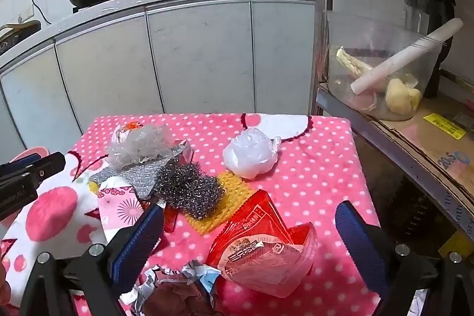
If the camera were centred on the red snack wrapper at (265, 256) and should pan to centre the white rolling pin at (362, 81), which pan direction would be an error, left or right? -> Left
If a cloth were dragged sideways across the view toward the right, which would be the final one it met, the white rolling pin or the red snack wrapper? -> The white rolling pin
